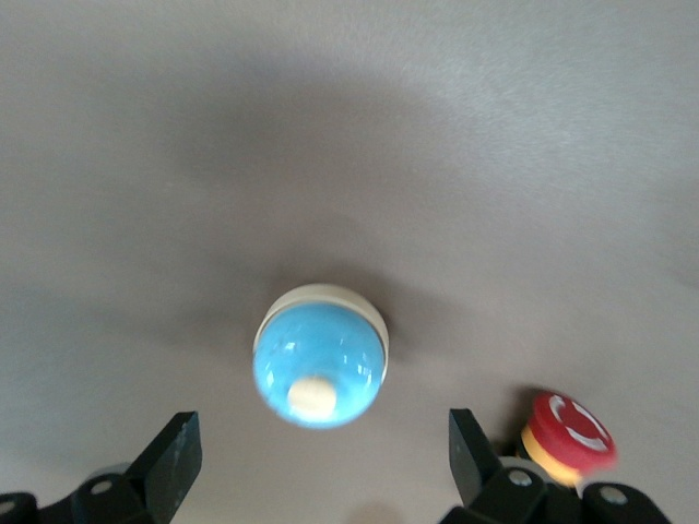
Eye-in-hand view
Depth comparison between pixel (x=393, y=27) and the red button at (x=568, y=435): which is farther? red button at (x=568, y=435)
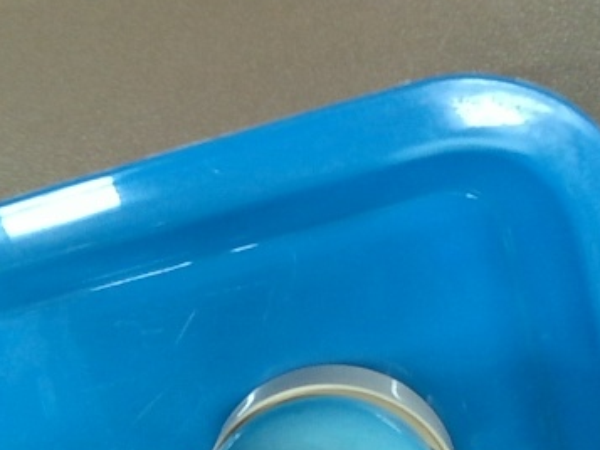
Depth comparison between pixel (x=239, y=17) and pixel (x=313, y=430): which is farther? pixel (x=239, y=17)
